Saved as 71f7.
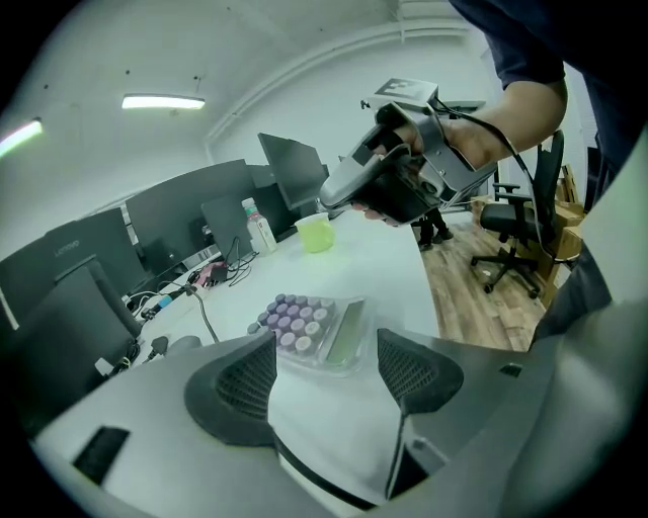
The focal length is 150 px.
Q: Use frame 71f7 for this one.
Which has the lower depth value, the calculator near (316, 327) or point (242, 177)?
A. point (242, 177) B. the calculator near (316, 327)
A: B
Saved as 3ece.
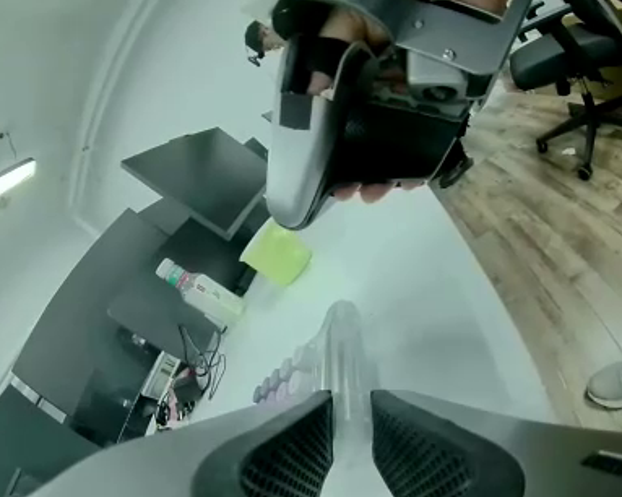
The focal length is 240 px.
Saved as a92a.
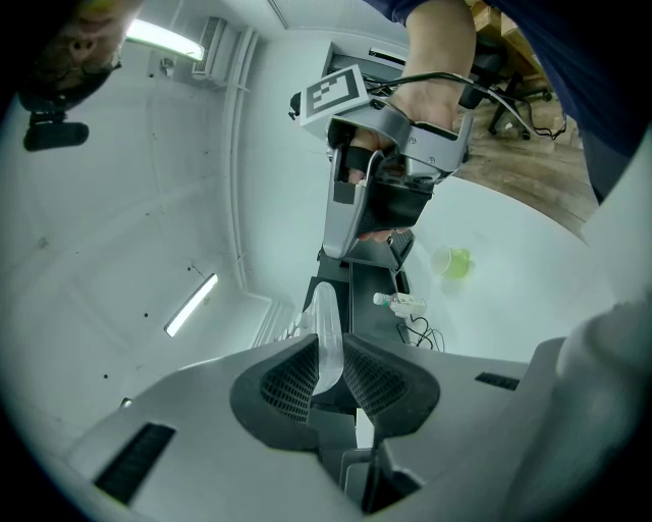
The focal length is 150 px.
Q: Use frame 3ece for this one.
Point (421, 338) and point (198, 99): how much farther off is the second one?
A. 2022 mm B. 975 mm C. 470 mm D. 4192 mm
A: A
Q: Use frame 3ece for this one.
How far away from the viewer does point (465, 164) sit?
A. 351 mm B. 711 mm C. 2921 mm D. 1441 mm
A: D
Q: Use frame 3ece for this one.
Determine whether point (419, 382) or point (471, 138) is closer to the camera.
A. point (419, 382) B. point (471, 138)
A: A
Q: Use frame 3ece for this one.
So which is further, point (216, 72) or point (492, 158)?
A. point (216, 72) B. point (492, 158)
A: A
